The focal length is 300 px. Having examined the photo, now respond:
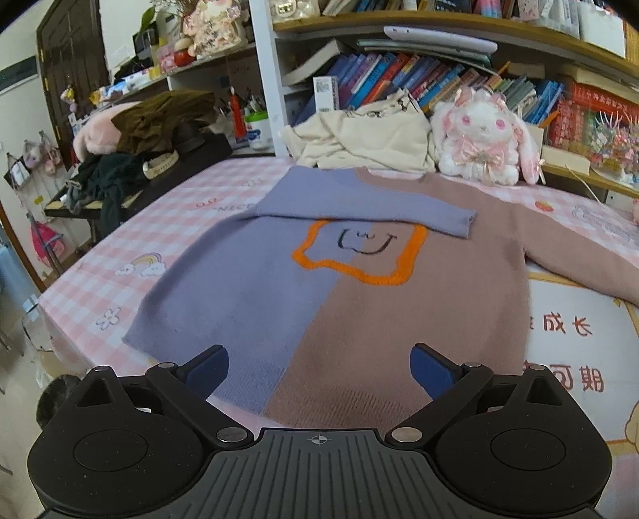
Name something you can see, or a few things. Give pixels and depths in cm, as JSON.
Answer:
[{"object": "sweater", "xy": [339, 295], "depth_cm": 27.0}, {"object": "drawn smile", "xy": [361, 250], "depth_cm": 32.8}]

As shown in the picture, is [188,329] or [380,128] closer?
[188,329]

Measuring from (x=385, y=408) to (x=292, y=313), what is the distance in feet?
0.388

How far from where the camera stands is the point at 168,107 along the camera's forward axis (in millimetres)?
599

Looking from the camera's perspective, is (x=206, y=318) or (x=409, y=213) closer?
(x=206, y=318)

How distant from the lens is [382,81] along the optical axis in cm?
54.8

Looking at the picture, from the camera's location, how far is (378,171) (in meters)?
0.528

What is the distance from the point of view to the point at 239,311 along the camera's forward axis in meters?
0.273

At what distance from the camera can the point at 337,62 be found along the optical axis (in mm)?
563

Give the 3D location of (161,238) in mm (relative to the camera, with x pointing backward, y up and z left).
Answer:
(-427, 60, 255)

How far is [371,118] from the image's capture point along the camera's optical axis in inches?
21.73

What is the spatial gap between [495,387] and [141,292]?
0.374 metres

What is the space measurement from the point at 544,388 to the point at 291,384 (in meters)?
0.172

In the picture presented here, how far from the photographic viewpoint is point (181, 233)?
0.431m

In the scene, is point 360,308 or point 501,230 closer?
point 360,308

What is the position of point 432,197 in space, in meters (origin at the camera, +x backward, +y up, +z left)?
(-0.410, 0.116, -0.165)

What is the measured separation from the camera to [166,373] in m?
0.085

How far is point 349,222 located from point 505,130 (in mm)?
329
